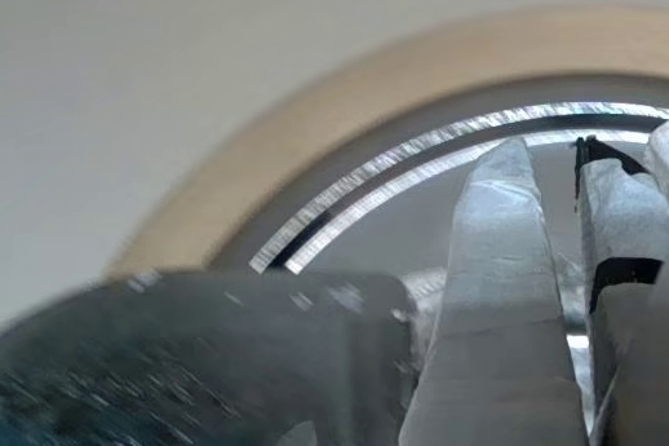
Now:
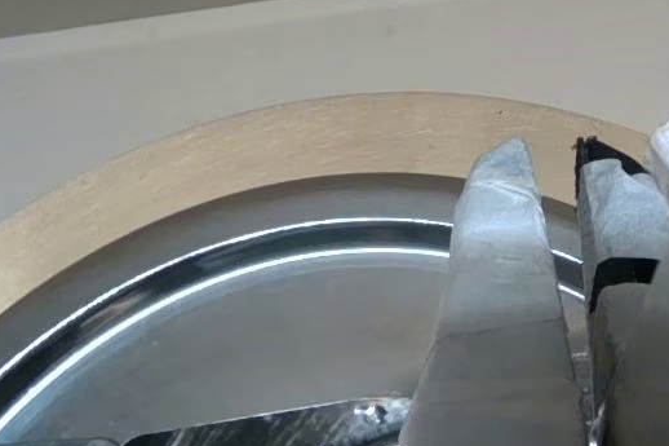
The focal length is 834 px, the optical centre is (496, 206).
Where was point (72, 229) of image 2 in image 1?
[341, 109]
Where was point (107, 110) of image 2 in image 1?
[347, 14]
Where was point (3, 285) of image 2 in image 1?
[287, 151]
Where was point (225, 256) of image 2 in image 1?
[468, 138]
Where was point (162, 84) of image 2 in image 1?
out of view
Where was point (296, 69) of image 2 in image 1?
out of view
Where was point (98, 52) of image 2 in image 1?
out of view
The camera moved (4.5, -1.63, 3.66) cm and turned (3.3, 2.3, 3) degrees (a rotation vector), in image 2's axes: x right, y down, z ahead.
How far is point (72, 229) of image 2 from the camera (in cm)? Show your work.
Same point in image 1: (341, 109)
Lens distortion: small
Without the rotation = (341, 109) rotated by (-3.3, -2.3, -3) degrees = (303, 166)
Parallax in x = 303 − 72 = 231 px
Pixels from centre = 303 − 496 = -193 px
Depth = (focal length × move right − pixels from centre × move ahead) ÷ parallax = (834 × 4.5 − (-193) × 3.66) ÷ 231 = (3753 − (-706.38)) ÷ 231 = 4459.38 ÷ 231 = 19.3 cm
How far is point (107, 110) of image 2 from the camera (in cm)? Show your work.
Same point in image 1: (347, 14)
Lens distortion: small
Without the rotation = (347, 14) rotated by (-3.3, -2.3, -3) degrees = (305, 71)
Parallax in x = 305 − 107 = 198 px
Pixels from centre = 305 − 496 = -191 px
Depth = (focal length × move right − pixels from centre × move ahead) ÷ parallax = (834 × 4.5 − (-191) × 3.66) ÷ 198 = (3753 − (-699.06)) ÷ 198 = 4452.06 ÷ 198 = 22.5 cm
